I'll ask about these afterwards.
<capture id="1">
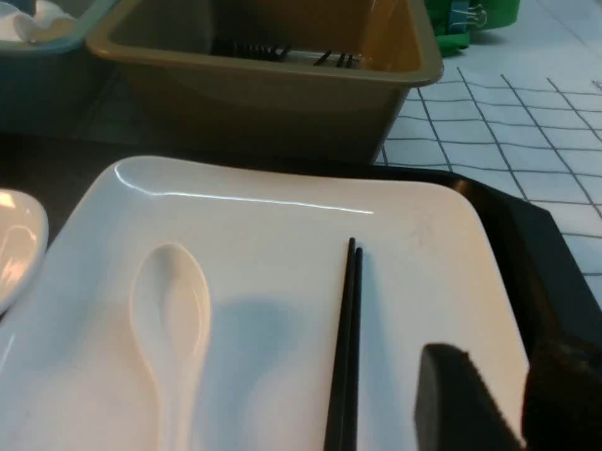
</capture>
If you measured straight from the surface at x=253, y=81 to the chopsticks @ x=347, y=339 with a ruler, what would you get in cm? 18.0 centimetres
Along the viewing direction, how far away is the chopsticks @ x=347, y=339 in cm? 29.5 centimetres
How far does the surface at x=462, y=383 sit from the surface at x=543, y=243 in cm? 27.3 centimetres
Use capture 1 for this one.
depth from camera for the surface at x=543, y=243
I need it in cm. 33.9 centimetres
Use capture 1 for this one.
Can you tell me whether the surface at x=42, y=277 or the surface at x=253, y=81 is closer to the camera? the surface at x=42, y=277
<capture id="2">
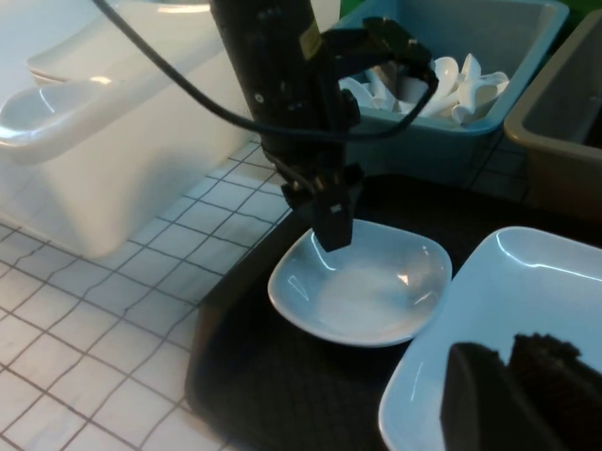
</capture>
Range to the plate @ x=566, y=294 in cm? 43.6 centimetres
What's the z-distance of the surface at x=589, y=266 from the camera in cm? 44.4 centimetres
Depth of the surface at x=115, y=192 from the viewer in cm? 50.5 centimetres
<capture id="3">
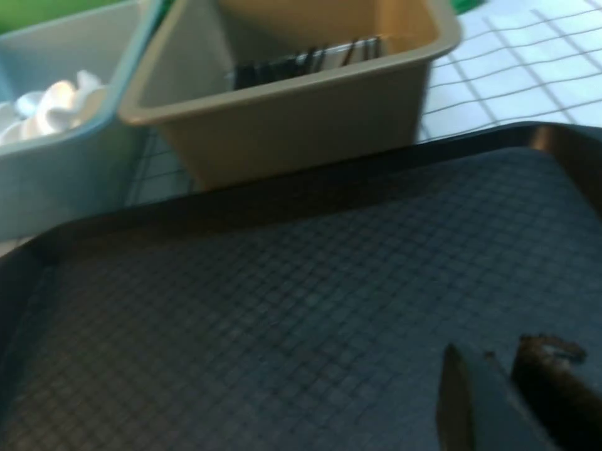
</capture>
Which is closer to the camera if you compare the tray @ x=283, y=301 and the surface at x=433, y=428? the surface at x=433, y=428
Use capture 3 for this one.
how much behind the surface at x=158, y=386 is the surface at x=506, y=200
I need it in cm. 5.2 centimetres
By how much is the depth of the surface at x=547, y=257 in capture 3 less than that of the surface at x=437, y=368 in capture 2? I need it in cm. 7.6 centimetres
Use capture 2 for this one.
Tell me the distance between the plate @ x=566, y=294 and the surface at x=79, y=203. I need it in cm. 39.6 centimetres
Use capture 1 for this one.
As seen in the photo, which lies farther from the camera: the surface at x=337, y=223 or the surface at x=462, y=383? the surface at x=337, y=223
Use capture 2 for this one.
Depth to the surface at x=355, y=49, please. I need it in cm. 37.2 centimetres
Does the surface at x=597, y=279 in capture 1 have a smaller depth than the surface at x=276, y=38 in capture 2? no
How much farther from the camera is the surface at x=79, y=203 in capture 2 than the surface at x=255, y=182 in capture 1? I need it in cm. 9.7 centimetres
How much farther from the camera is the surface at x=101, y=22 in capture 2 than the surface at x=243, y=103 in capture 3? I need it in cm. 44.3 centimetres
